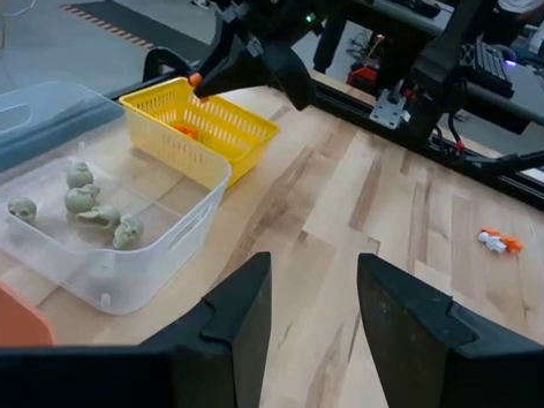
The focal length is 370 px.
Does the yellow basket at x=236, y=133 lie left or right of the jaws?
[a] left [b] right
[a]
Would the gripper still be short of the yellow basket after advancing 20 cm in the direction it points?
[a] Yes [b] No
[a]
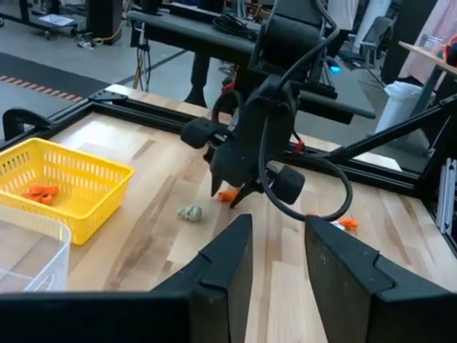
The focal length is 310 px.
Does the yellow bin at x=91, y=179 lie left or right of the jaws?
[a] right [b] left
[b]
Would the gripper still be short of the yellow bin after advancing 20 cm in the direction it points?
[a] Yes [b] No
[a]
